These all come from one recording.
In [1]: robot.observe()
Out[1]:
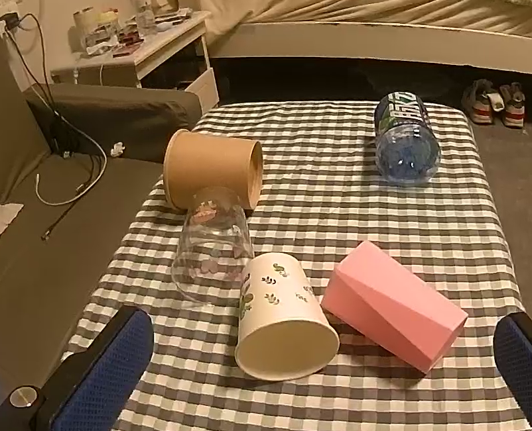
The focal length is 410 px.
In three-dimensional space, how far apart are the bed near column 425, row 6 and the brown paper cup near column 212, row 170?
1.182 m

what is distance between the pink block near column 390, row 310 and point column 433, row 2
1.283 m

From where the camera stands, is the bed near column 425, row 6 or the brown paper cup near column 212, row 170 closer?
The brown paper cup

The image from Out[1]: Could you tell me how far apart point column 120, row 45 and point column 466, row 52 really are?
1.166 m

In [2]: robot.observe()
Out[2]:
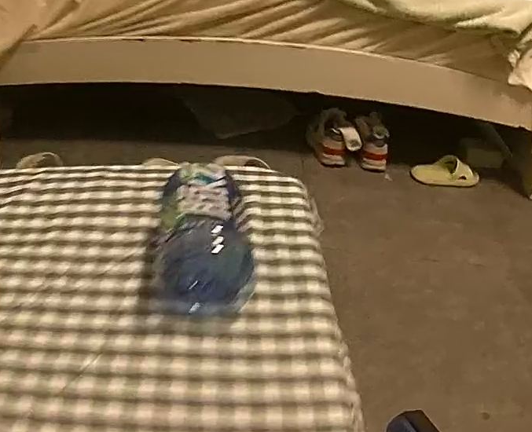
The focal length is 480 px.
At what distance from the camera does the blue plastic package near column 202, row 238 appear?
0.324 m

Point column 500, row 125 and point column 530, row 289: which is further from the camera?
Point column 500, row 125

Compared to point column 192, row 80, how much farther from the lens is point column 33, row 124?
0.266 m

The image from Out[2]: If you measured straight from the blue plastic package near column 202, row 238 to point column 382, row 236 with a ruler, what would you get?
1.008 m

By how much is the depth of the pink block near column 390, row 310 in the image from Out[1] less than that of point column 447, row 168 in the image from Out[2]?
1.275 m

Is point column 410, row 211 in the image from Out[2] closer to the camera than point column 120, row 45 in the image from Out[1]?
No

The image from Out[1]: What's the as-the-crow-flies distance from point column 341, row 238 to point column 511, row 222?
0.883 m

